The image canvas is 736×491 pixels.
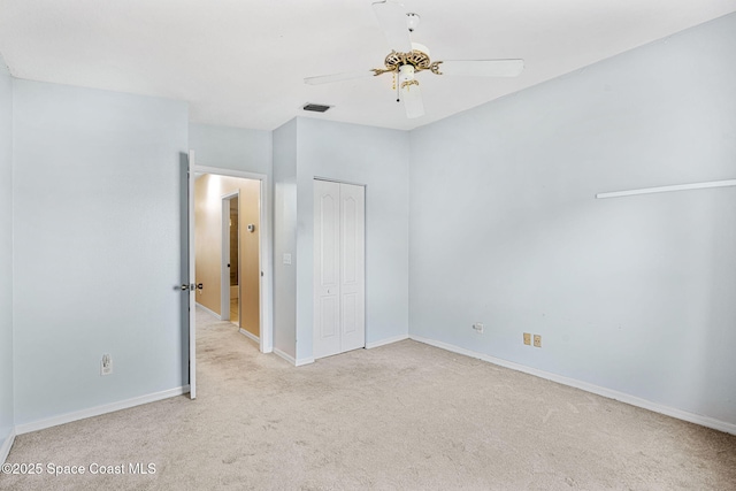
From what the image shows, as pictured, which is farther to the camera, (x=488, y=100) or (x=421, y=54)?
(x=488, y=100)

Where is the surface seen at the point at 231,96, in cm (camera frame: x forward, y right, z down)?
(340, -120, -132)

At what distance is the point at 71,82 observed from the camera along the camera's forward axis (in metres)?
2.92

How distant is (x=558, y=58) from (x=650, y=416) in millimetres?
2709

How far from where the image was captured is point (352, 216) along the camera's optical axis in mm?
4559

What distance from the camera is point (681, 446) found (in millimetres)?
2395

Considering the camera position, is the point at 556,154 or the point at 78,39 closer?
the point at 78,39

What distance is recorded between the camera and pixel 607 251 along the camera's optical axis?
3.08 meters

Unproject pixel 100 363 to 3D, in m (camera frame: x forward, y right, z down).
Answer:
(3.04, -2.10, 0.93)

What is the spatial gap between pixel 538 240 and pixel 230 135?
341cm

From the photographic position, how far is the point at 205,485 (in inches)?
81.8

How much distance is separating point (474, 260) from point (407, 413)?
6.12 feet

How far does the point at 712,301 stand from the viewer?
2.58m

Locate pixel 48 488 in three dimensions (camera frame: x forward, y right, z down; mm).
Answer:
(2088, -1725, 1311)

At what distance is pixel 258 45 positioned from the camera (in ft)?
8.38

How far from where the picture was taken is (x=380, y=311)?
475 cm

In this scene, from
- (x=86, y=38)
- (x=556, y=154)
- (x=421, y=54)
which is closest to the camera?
(x=421, y=54)

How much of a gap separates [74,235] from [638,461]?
4.11 metres

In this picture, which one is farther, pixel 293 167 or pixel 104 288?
pixel 293 167

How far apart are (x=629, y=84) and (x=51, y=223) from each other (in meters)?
4.46

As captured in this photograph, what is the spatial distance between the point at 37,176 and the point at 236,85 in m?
1.60

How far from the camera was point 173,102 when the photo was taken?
3.38 metres

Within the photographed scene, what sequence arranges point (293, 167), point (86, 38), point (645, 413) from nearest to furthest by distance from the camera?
point (86, 38), point (645, 413), point (293, 167)
